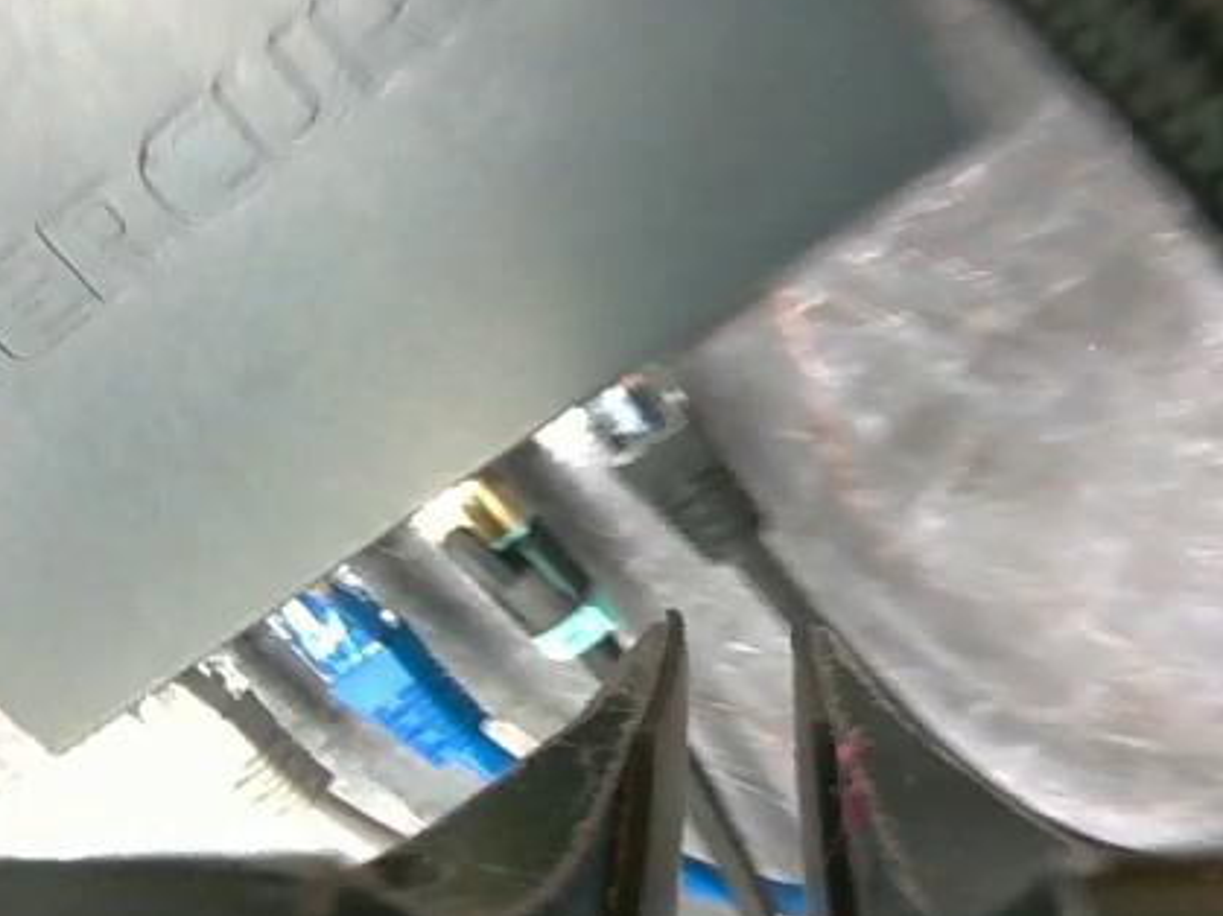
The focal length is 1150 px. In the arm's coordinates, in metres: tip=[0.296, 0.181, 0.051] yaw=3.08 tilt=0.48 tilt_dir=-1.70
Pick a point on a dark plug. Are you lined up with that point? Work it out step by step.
Dark plug: at (693, 485)
Spot straight below the gripper: (733, 569)
Error right in the image: about -0.006 m
Error up in the image: about 0.014 m
Image right, in the arm's axes = (cos(yaw), sin(yaw)) = (cos(3.08), sin(3.08)) = (-0.998, 0.062)
Image up, in the arm's axes = (-sin(yaw), cos(yaw)) = (-0.062, -0.998)
Move = error right * image right + error up * image up = -0.006 * (-0.998, 0.062) + 0.014 * (-0.062, -0.998) = (0.005, -0.014) m
Target = tip + move = (0.296, 0.181) + (0.005, -0.014) = (0.301, 0.167) m
Length of the move = sqrt(0.005^2 + (-0.014)^2) = 0.015 m
Lined up (within 0.02 m)? 0.015 < 0.02, so yes
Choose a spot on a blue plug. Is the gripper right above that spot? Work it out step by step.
Blue plug: at (380, 669)
Spot straight below the gripper: (733, 569)
Error right in the image: about -0.054 m
Error up in the image: about -0.014 m
Image right, in the arm's axes = (cos(yaw), sin(yaw)) = (cos(3.08), sin(3.08)) = (-0.998, 0.062)
Image up, in the arm's axes = (-sin(yaw), cos(yaw)) = (-0.062, -0.998)
Move = error right * image right + error up * image up = -0.054 * (-0.998, 0.062) + (-0.014) * (-0.062, -0.998) = (0.055, 0.011) m
Target = tip + move = (0.296, 0.181) + (0.055, 0.011) = (0.351, 0.192) m
Length of the move = sqrt(0.055^2 + 0.011^2) = 0.056 m
Lined up (within 0.02 m)? 0.056 >= 0.02, so no
